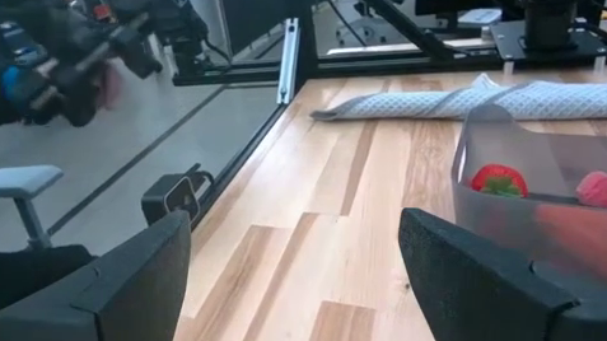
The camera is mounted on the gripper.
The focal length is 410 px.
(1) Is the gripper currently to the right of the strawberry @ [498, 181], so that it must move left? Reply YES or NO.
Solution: NO.
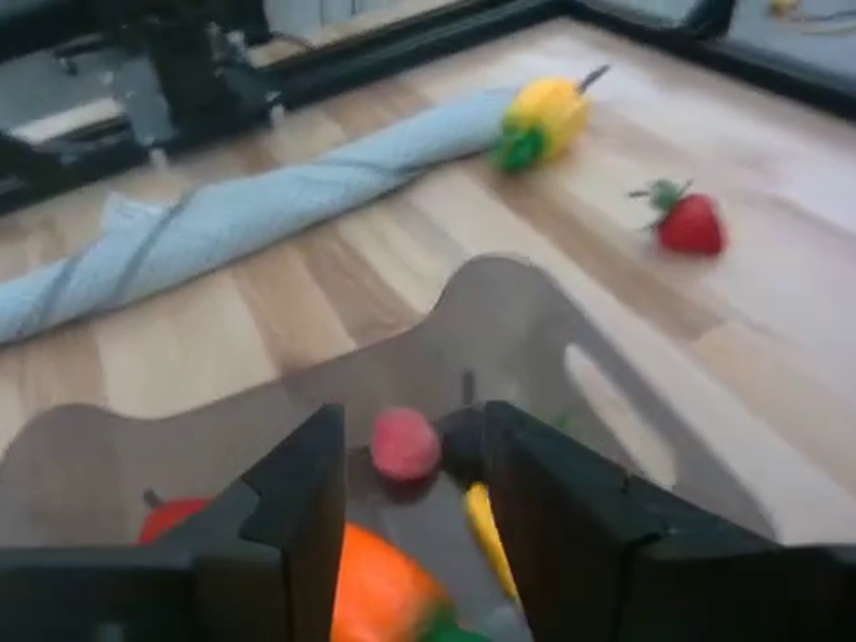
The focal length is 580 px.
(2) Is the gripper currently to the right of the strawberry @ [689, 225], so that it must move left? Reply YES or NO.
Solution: NO.
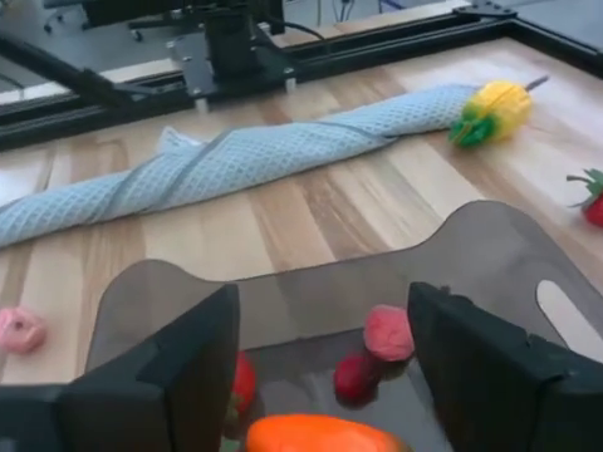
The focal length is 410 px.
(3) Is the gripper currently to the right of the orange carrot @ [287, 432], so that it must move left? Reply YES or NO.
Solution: YES.
